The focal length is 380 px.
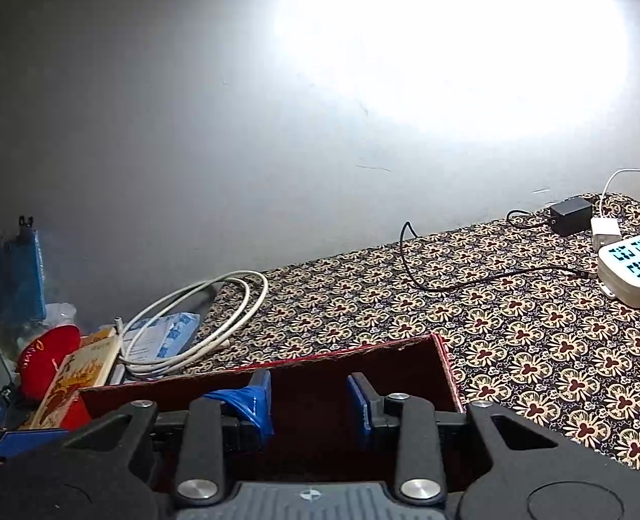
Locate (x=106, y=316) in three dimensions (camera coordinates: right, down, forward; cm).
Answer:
(-46.3, 11.7, 72.5)

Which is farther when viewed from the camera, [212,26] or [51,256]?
[51,256]

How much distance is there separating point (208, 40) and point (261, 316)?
422 mm

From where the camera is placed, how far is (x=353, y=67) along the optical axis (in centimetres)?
49.8

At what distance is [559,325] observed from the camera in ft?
1.100

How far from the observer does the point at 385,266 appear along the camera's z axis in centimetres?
54.6

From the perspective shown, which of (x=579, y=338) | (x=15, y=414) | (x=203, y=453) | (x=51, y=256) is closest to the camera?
(x=203, y=453)

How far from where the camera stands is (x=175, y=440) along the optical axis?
82 millimetres

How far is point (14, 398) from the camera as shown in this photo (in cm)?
48.1

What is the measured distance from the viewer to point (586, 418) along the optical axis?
0.234 metres

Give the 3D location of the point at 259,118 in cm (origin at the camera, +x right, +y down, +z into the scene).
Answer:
(-9.0, -21.5, 54.0)

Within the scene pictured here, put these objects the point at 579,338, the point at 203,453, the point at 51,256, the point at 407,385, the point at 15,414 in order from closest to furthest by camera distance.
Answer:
1. the point at 203,453
2. the point at 407,385
3. the point at 579,338
4. the point at 15,414
5. the point at 51,256

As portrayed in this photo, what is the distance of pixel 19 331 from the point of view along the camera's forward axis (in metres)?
0.612

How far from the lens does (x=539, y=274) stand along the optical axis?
1.368 feet

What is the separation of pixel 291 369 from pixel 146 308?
58.1 cm

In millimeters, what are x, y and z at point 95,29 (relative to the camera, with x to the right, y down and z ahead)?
(-377, -404, 476)

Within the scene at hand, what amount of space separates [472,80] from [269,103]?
0.305m

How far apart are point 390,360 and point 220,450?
0.164 meters

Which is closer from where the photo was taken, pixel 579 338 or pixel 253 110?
pixel 579 338

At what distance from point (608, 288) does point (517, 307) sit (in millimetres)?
119

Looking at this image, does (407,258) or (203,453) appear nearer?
(203,453)

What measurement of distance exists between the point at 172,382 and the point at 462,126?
0.511 metres

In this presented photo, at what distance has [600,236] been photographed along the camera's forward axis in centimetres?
40.3
